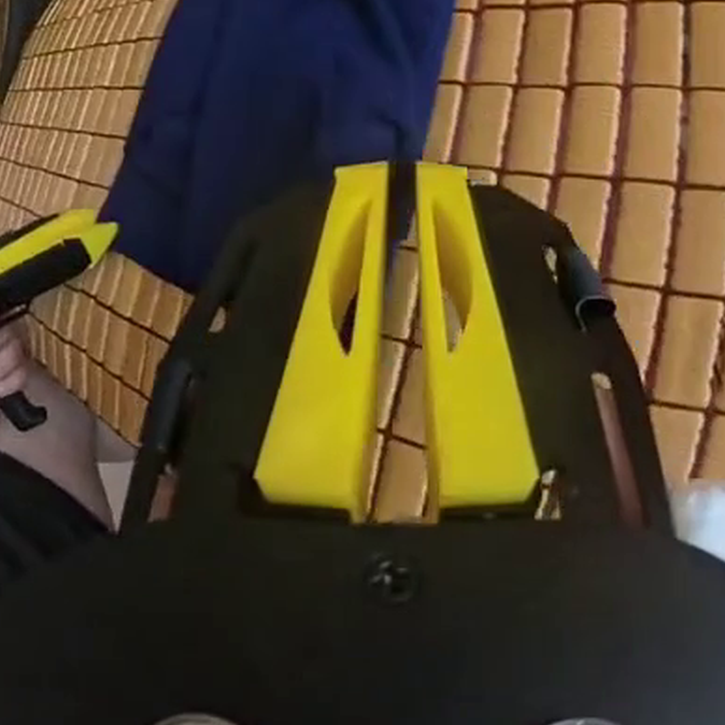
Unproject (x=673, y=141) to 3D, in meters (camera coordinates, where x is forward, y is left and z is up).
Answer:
(0.159, -0.116, 0.074)

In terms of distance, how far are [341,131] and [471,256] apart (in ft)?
0.534

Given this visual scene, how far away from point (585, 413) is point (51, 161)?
18.70 inches

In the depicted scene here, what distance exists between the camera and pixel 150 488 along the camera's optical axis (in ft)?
0.232

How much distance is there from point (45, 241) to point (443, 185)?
29.1 cm

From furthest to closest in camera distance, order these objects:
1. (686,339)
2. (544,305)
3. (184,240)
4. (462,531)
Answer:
(184,240) > (686,339) > (544,305) > (462,531)

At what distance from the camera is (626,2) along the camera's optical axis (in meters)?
0.161

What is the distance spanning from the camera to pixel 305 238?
9.2 cm

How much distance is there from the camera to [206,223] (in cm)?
27.1

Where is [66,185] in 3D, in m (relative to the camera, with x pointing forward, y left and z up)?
(0.373, 0.244, 0.125)

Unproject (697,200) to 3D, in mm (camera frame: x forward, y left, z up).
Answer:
(158, -121, 49)

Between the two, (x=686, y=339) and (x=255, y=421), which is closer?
(x=255, y=421)

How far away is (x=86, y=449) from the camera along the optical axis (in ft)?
1.486

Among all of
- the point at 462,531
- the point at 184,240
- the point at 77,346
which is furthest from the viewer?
the point at 77,346

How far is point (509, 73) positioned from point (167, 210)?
211 millimetres

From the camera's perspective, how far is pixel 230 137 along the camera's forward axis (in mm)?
260

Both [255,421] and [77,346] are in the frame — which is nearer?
[255,421]

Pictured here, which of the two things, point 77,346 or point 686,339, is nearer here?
point 686,339

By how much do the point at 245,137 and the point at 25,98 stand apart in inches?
15.14

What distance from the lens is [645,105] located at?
0.163m

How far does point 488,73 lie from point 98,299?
0.290m

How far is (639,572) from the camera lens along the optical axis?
0.174 ft

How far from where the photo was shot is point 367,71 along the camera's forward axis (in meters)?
0.215
